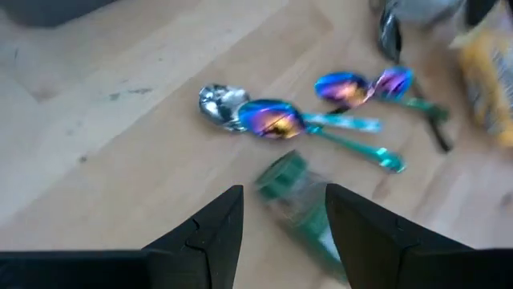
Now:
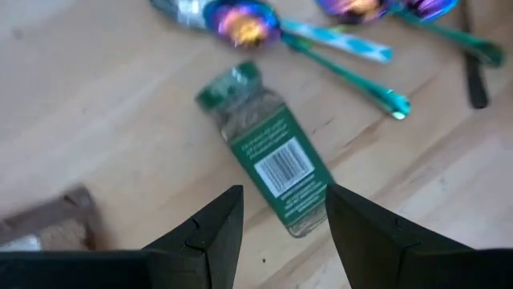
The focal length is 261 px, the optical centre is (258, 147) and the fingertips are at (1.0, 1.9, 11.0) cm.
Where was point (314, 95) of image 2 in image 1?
[334, 167]
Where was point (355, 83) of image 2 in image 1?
[363, 152]
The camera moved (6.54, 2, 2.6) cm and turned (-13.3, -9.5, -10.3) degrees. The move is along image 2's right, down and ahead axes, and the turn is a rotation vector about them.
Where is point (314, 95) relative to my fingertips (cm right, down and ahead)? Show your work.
In image 1: (334, 167)
Lens distortion: small
With the camera's turn undone = (334, 167) rotated by (13.3, 9.5, 10.3) degrees = (384, 124)
Shift in x = 384 - 314 = 70 px
Pixels from centre = 384 - 258 = 126 px
Depth = (focal length × move right - pixels from centre × move ahead) / shift = (261 × 6.54 - 126 × 2.6) / 70 = (1706.94 - 327.6) / 70 = 1379.34 / 70 = 19.7 cm
Right of the camera = (x - centre x) × depth / focal length = (314 - 258) × 19.7 / 261 = 4.2 cm
Down from the camera = (y - centre y) × depth / focal length = (95 - 147) × 19.7 / 261 = -3.9 cm
Offset = (right, down, depth) - fingertips = (4.2, -3.9, 19.7) - (1.0, 1.9, 11.0) = (3.2, -5.8, 8.7) cm
Between the fingers? no
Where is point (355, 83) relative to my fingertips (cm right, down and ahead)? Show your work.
In image 1: (363, 152)
Lens distortion: small
With the camera's turn undone = (363, 152) rotated by (13.3, 9.5, 10.3) degrees = (422, 114)
Shift in x = 422 - 355 = 67 px
Pixels from centre = 422 - 258 = 164 px
Depth = (focal length × move right - pixels from centre × move ahead) / shift = (261 × 6.54 - 164 × 2.6) / 67 = (1706.94 - 426.4) / 67 = 1280.54 / 67 = 19.1 cm
Right of the camera = (x - centre x) × depth / focal length = (355 - 258) × 19.1 / 261 = 7.1 cm
Down from the camera = (y - centre y) × depth / focal length = (83 - 147) × 19.1 / 261 = -4.7 cm
Offset = (right, down, depth) - fingertips = (7.1, -4.7, 19.1) - (1.0, 1.9, 11.0) = (6.1, -6.6, 8.1) cm
Between the fingers? no
